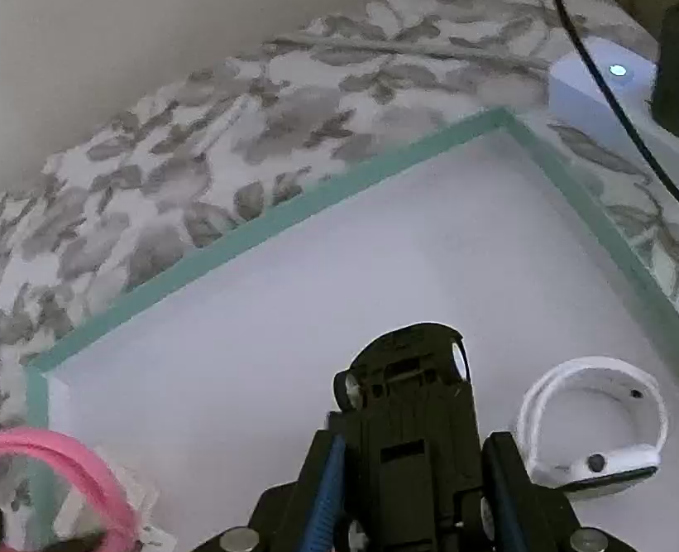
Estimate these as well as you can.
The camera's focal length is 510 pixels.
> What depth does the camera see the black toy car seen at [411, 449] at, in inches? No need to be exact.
About 4in.
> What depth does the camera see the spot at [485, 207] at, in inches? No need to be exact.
About 9in.
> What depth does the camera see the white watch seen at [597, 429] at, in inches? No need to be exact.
About 7in.
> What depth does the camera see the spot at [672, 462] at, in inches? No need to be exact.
About 6in.
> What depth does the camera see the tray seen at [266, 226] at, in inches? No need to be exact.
About 10in.
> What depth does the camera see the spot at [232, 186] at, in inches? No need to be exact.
About 12in.
